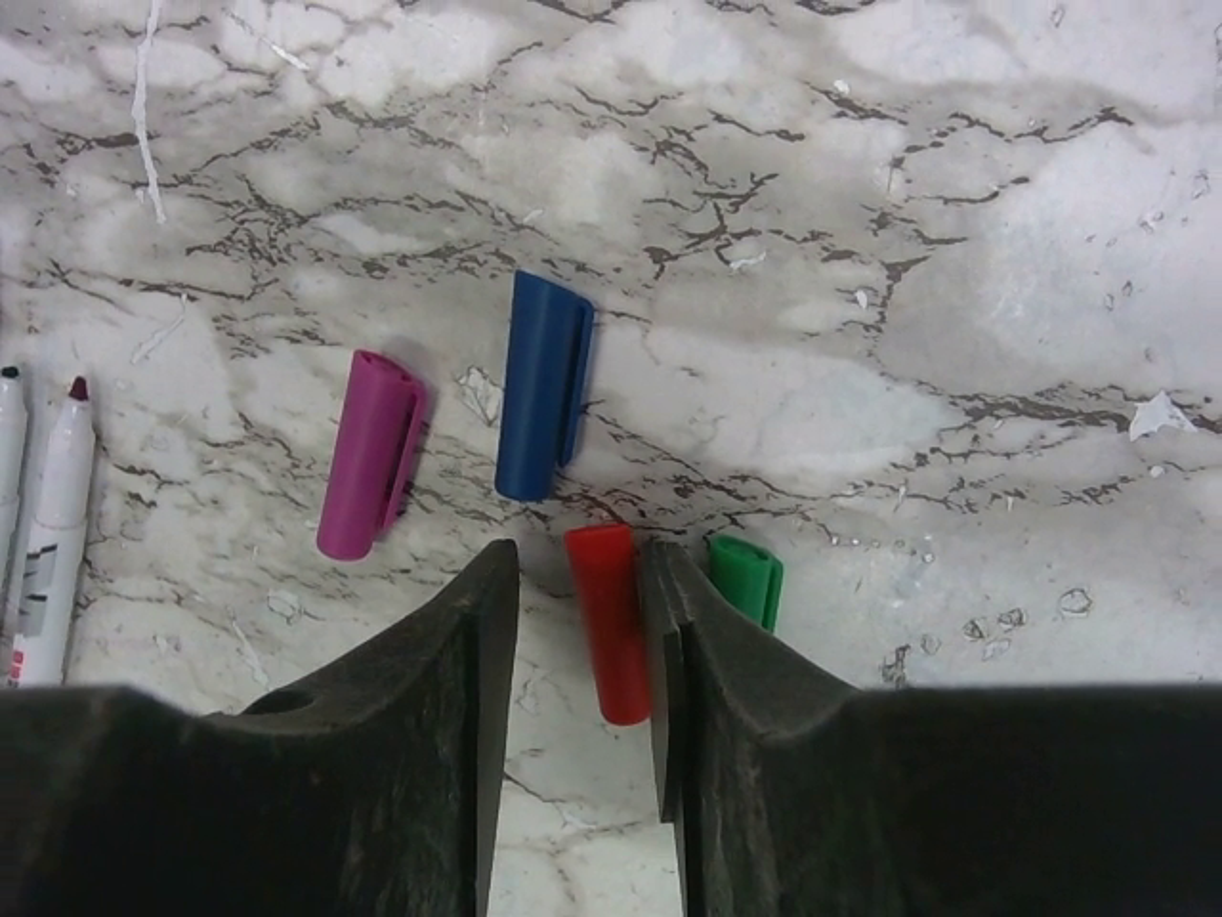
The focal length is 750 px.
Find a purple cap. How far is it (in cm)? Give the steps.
Position in the image: (384, 402)
Edge pixels: (354, 559), (393, 364)
Span in the image = sqrt((393 - 354)^2 + (559 - 364)^2) = 199 px
Real span ≈ 4.0 cm
Distance from the camera = focal length * real span / span in the image = 750 * 4.0 / 199 = 15.1 cm
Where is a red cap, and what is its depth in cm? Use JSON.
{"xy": [600, 549], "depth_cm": 14.1}
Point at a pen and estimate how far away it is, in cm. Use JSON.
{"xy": [58, 533], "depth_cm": 15.9}
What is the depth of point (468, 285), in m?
0.141
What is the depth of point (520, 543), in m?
0.155
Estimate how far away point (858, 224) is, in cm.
13.0
